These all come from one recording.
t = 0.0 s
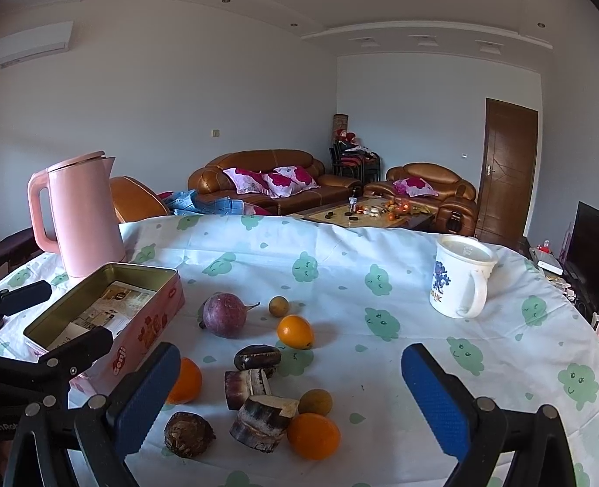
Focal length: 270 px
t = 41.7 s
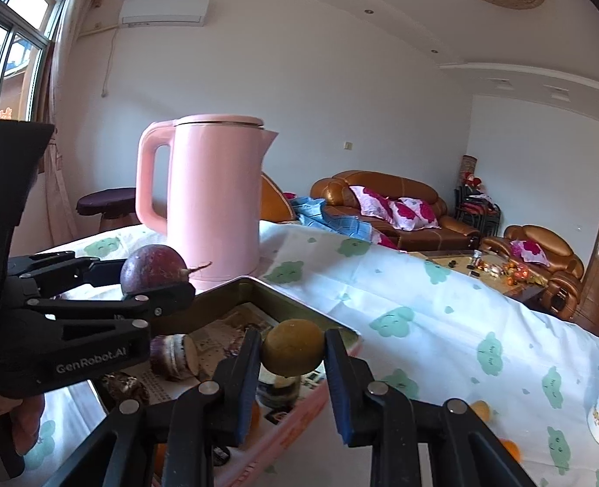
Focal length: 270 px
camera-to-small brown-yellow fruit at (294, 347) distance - 10 centimetres.
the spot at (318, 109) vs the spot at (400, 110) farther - The spot at (400, 110).
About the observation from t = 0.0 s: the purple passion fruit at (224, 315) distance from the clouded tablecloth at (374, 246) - 28 centimetres.
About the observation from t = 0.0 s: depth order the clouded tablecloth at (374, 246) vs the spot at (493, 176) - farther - The spot at (493, 176).
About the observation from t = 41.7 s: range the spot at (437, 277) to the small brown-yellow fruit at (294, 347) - 32 centimetres.
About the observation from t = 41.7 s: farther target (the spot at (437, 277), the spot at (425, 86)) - The spot at (425, 86).
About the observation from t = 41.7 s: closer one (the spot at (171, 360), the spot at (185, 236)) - The spot at (171, 360).
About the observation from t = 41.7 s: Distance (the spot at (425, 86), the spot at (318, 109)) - 185 centimetres.
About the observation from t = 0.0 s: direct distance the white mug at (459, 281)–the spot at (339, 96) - 485 centimetres.
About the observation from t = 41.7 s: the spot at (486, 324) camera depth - 29 centimetres.
